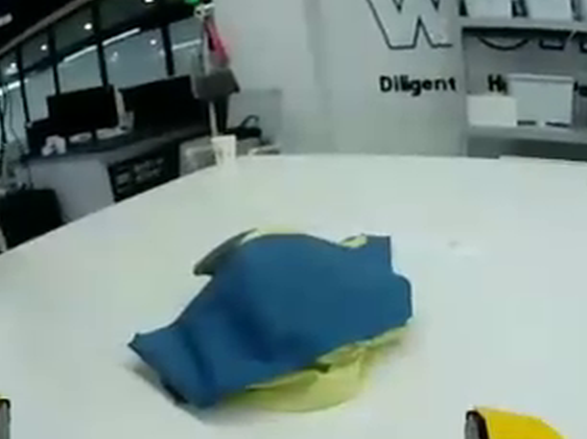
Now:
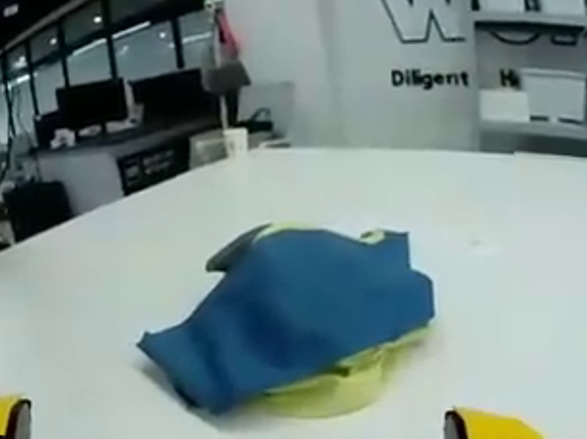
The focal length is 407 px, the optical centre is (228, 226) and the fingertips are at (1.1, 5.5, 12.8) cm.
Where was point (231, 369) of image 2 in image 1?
[216, 366]
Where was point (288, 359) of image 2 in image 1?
[271, 357]
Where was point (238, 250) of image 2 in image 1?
[224, 254]
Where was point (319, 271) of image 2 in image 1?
[301, 274]
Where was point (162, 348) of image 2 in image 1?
[152, 348]
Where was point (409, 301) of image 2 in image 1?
[388, 302]
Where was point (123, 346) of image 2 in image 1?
[114, 346]
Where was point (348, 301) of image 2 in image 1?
[328, 302]
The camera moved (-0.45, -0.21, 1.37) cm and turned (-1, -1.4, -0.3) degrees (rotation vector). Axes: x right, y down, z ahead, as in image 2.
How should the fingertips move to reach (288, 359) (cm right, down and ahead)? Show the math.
In image 1: (271, 357)
Lens distortion: small
Corrected for the turn = (271, 357) rotated by (1, 1.4, 0.3) degrees = (280, 350)
Parallax in y = 350 - 359 = -9 px, too small to triangulate
Estimated depth ~ 25.8 cm
Right of the camera ~ 4.0 cm
Down from the camera ~ 8.8 cm
Offset = (right, down, depth) - fingertips = (4.0, 8.8, 25.8) - (1.1, 5.5, 12.8) = (2.9, 3.3, 13.0) cm
Between the fingers? no
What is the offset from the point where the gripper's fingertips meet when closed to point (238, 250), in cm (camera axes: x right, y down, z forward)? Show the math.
In image 1: (224, 254)
Lens distortion: small
Corrected for the turn = (224, 254) rotated by (1, 1.4, 0.3) degrees = (234, 247)
Parallax in x = 234 - 238 = -4 px, too small to triangulate
Estimated depth ~ 35.3 cm
Right of the camera = (x - centre x) * depth / focal length = (238 - 228) * 35.3 / 407 = 0.9 cm
Down from the camera = (y - centre y) * depth / focal length = (250 - 226) * 35.3 / 407 = 2.1 cm
Offset = (right, down, depth) - fingertips = (0.9, 2.1, 35.3) - (1.1, 5.5, 12.8) = (-0.2, -3.4, 22.5) cm
Between the fingers? no
